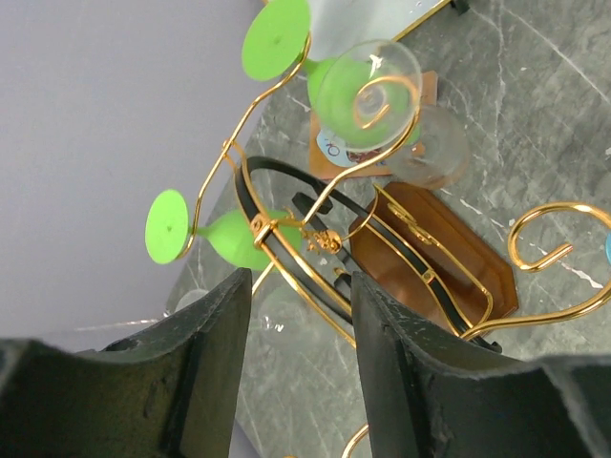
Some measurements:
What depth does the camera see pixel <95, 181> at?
21.8 in
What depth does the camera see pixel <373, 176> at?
20.6 in
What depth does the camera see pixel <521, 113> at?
16.6 in
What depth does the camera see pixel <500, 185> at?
16.9 in
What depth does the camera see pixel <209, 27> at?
21.0 in
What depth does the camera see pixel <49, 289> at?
23.6 in
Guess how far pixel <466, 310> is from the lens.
16.8 in
